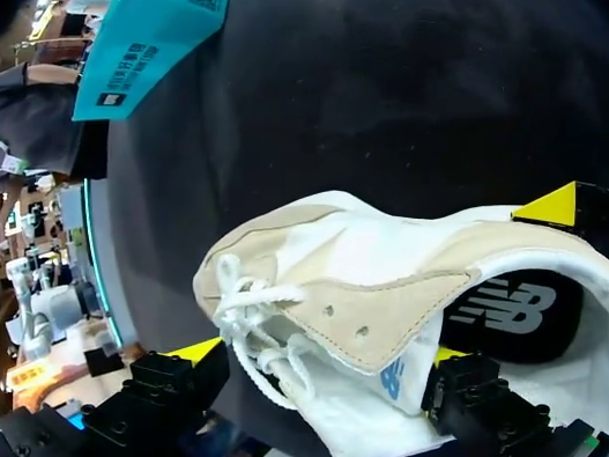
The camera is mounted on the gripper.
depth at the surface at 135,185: 39.0 centimeters
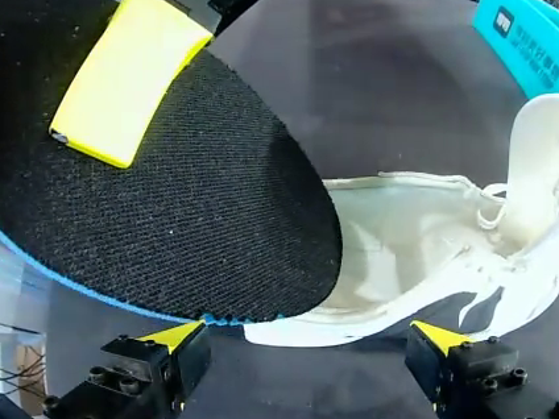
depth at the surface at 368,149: 25.7 centimeters
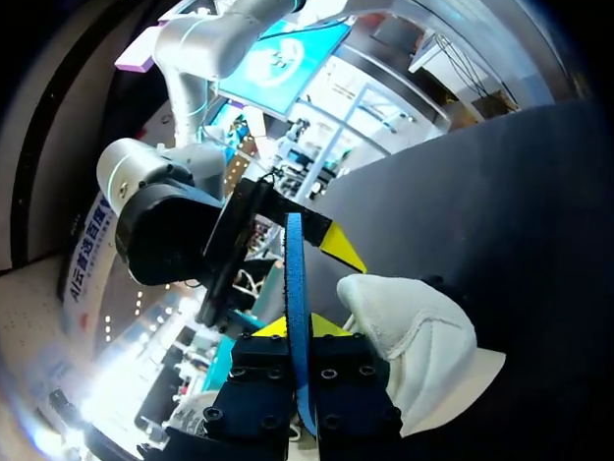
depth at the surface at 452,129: 121.0 centimeters
